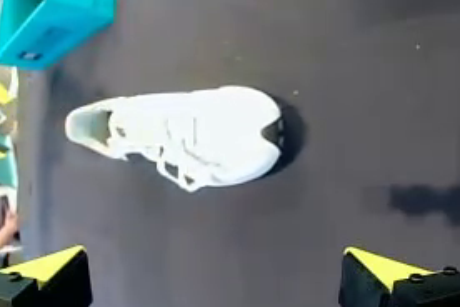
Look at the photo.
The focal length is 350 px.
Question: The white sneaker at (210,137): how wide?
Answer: 9.7 cm

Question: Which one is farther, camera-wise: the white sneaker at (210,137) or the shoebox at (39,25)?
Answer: The shoebox

